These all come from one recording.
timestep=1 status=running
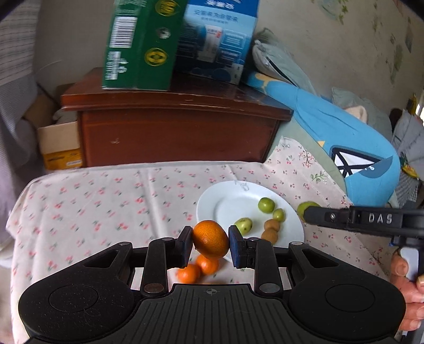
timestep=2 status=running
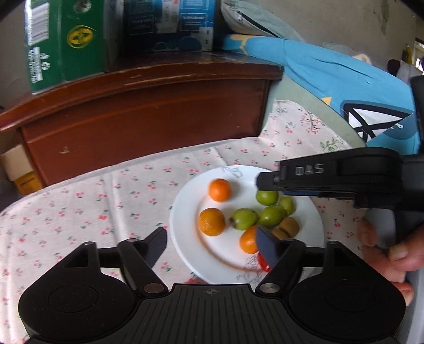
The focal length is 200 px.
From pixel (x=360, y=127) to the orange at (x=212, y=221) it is 9.9 inches.
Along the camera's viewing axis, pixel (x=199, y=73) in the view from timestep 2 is 10.0 inches out.
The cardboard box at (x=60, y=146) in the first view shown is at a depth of 14.9 inches.
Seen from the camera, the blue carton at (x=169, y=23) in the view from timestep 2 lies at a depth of 14.0 inches.
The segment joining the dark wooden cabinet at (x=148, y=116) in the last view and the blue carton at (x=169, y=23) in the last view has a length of 11.6 inches.
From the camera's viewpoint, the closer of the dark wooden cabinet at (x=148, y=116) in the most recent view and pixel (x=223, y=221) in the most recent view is pixel (x=223, y=221) in the most recent view.
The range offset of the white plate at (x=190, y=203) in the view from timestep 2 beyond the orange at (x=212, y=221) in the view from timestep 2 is 1.5 inches.
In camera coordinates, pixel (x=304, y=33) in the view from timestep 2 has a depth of 26.0 inches.
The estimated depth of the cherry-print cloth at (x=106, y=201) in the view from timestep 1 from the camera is 12.0 inches.
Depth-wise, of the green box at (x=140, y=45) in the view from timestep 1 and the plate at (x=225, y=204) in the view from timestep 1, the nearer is the green box.
